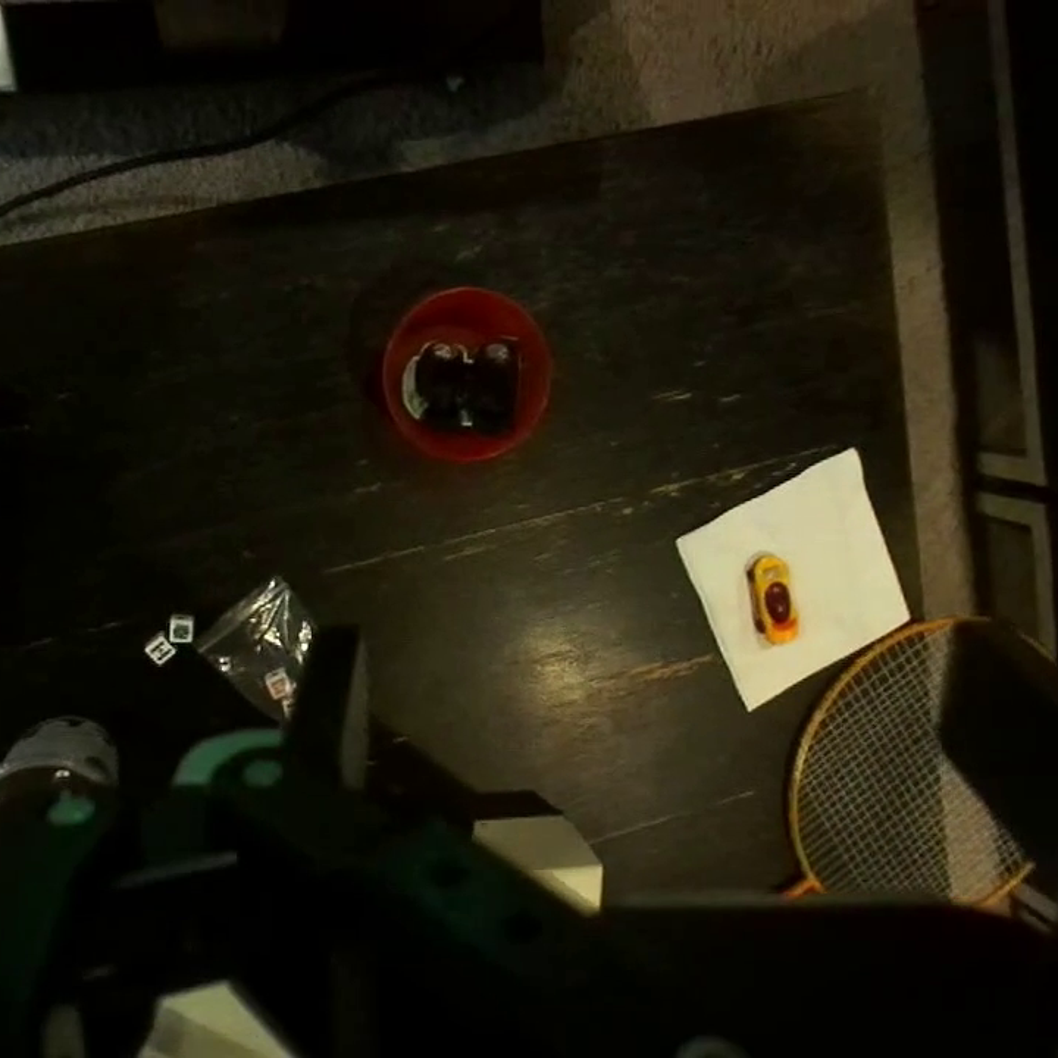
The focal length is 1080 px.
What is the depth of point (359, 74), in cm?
108.7
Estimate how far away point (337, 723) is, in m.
0.128
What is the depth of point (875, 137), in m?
0.829
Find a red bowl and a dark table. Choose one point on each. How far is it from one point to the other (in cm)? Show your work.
Red bowl: pixel (465, 441), depth ≈ 76.4 cm
Dark table: pixel (169, 340), depth ≈ 75.1 cm
Gap across the image ≈ 21.8 cm
Depth gap = 76.4 - 75.1 = 1.3 cm
Total distance = sqrt(gap across the image^2 + depth gap^2) = sqrt(21.8^2 + 1.3^2) = 21.8 cm
